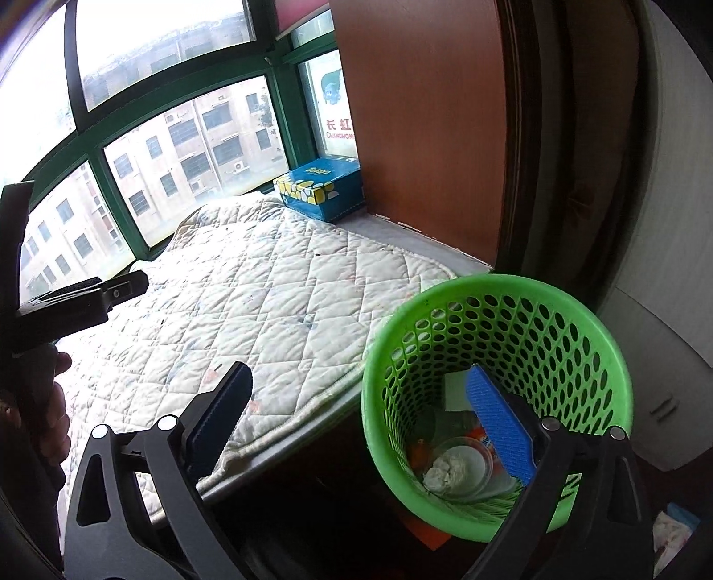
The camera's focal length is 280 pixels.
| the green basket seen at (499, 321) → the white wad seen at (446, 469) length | 202 millimetres |
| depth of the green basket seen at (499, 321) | 314 millimetres |
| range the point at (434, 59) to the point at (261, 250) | 463 millimetres |
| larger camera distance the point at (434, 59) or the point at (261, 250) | The point at (261, 250) |
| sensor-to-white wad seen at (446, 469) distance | 282 millimetres |
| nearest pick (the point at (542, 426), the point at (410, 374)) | The point at (542, 426) |
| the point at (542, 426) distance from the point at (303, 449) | 263 millimetres |
